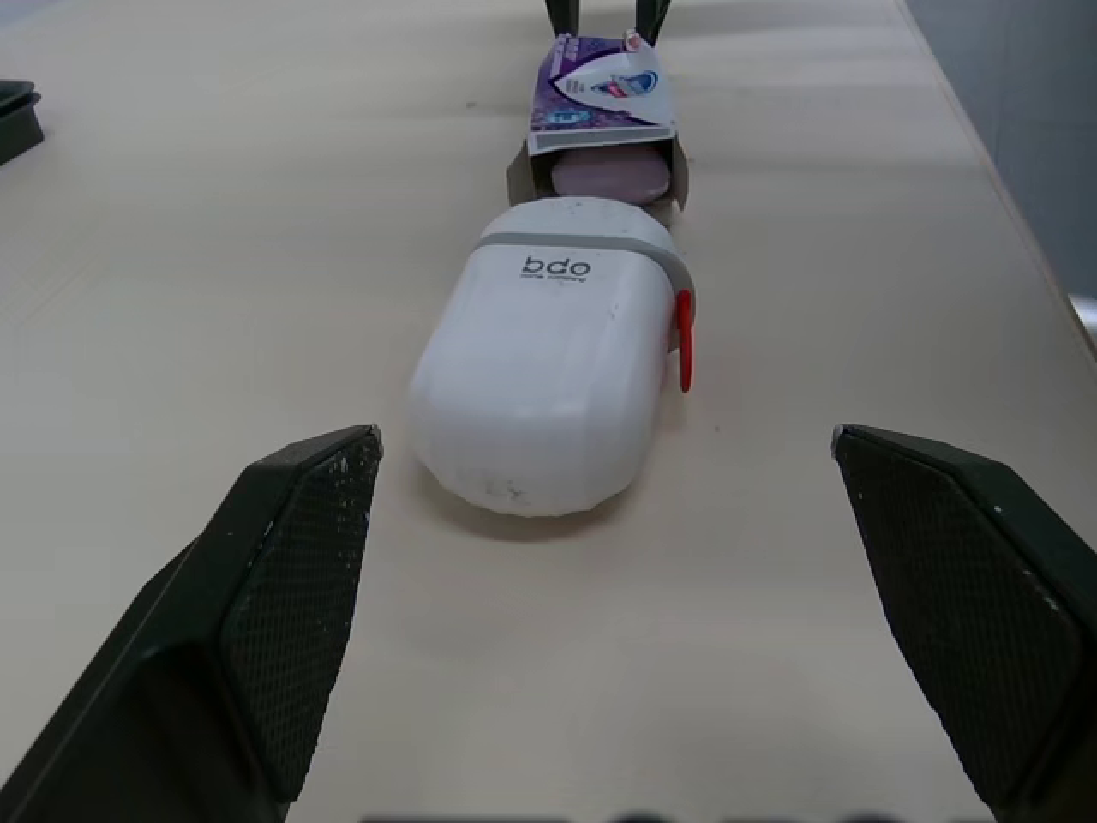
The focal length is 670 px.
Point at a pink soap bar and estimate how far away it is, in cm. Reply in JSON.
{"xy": [619, 172], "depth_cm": 26.4}
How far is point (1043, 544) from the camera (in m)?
0.064
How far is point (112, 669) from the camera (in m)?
0.055
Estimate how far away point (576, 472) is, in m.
0.154
